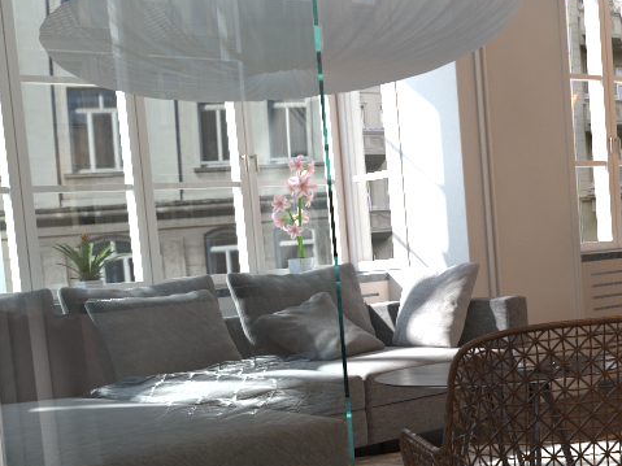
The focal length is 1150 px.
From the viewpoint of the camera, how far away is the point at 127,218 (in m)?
2.21

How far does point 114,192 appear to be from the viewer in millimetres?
2237

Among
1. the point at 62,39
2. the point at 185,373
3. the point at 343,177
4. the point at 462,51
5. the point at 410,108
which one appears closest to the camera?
the point at 185,373

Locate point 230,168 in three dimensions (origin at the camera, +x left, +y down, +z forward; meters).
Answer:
(0.13, -0.11, 1.95)

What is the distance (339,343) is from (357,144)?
31.5m

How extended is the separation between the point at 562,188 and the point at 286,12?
5132mm

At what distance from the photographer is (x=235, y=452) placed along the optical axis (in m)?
1.98

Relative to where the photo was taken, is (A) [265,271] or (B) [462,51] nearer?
(A) [265,271]

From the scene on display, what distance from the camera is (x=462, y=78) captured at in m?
6.25

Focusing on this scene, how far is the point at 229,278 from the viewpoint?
6.45 feet

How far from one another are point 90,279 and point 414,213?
4279 millimetres

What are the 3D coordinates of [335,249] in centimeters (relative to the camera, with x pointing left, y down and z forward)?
(-4, 3, 176)

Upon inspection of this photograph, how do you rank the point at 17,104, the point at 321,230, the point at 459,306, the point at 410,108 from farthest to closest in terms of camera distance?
the point at 410,108, the point at 459,306, the point at 17,104, the point at 321,230

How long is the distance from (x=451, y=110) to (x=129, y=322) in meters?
4.25

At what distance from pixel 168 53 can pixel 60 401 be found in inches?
33.0

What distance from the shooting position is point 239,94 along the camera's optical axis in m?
1.92

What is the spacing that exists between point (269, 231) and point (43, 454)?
0.99m

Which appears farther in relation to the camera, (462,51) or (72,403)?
(462,51)

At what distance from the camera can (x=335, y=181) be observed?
6879mm

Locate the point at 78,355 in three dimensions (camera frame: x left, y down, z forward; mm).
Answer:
(488, 255, 2390)

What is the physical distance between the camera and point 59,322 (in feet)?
8.02

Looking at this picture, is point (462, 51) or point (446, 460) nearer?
point (446, 460)

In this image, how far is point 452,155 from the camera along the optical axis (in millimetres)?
6254
